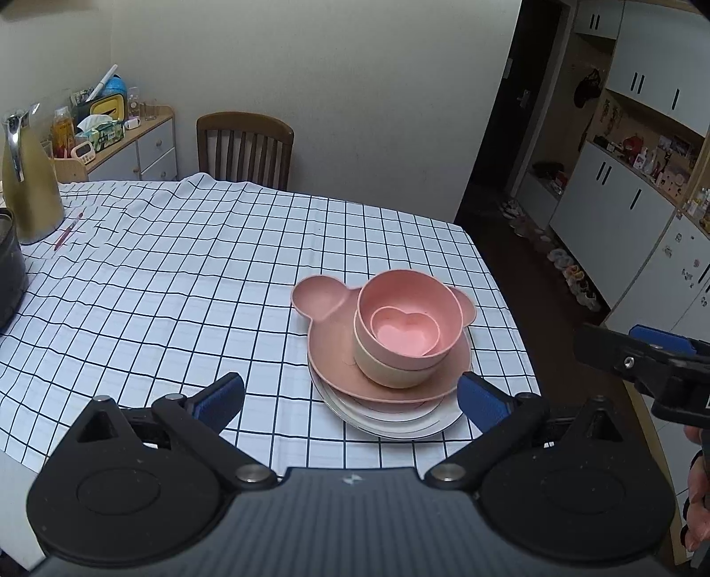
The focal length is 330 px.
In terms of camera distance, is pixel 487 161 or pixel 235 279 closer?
pixel 235 279

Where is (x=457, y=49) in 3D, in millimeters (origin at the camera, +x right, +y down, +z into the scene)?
(401, -927, 952)

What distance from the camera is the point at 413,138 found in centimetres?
122.2

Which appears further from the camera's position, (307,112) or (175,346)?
(307,112)

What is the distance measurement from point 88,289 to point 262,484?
53.4 centimetres

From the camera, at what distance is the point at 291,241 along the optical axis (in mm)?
577

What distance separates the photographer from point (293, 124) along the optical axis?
117.8cm

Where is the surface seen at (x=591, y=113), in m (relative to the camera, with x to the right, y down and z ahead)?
(2.068, -1.569, 1.968)

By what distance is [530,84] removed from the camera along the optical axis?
222.6 cm

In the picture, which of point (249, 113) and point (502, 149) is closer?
point (249, 113)

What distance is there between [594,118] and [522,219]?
111.6 cm

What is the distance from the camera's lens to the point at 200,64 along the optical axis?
96.5 centimetres

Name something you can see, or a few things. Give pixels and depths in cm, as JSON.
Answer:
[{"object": "bear-eared plate", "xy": [320, 298], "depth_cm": 42.5}, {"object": "heart-shaped bowl", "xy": [406, 327], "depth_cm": 37.3}, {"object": "table", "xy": [177, 275], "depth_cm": 46.8}]

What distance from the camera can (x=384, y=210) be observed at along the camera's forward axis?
2.357 feet

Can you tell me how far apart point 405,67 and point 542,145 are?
2.186 metres

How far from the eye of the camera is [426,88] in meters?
1.075

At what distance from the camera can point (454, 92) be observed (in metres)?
1.078

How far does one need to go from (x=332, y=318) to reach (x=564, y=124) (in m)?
3.137
